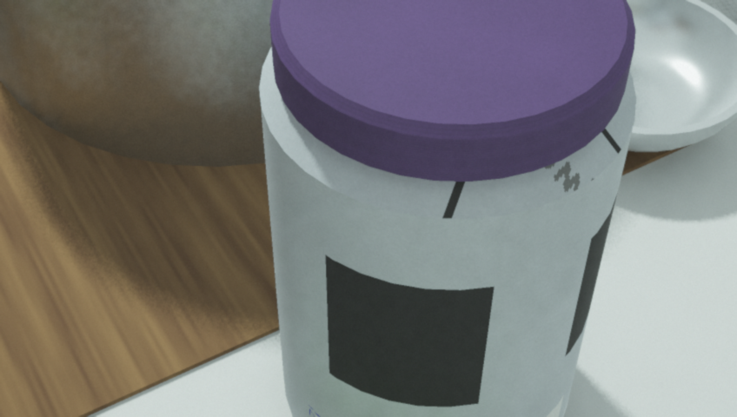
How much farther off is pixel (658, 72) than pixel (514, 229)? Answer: 197 mm.
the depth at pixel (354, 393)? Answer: 273 mm.
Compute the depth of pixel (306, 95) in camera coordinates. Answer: 220 mm.
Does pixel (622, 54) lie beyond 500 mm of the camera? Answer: No.
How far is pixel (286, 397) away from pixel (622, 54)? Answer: 146 mm.
